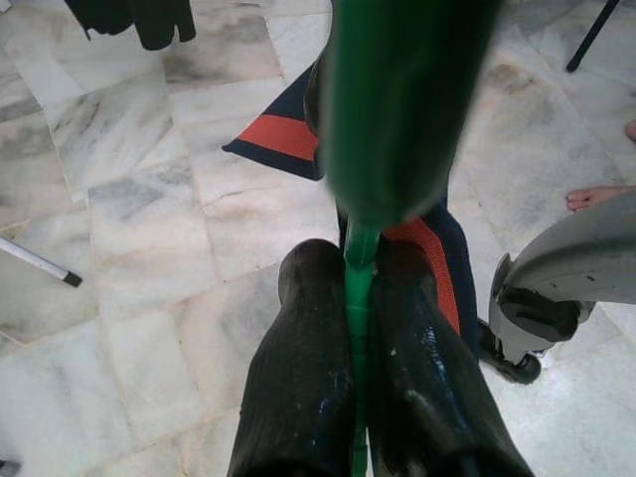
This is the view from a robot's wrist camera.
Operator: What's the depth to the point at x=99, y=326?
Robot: Roughly 85.0 cm.
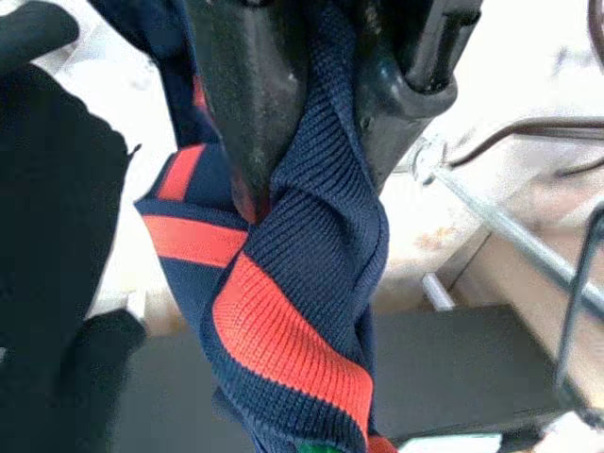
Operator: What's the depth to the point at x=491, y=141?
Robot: Roughly 83.8 cm.
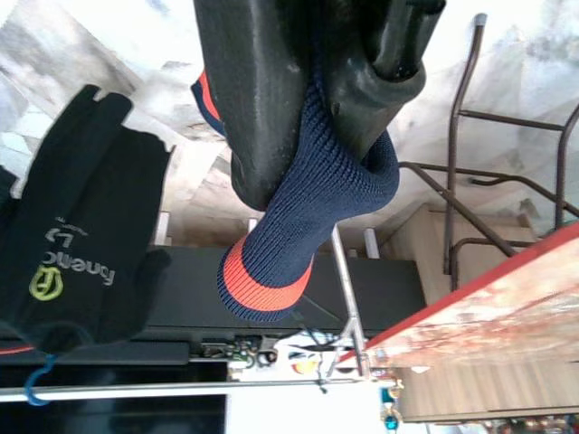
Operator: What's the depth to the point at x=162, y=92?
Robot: Roughly 104.8 cm.
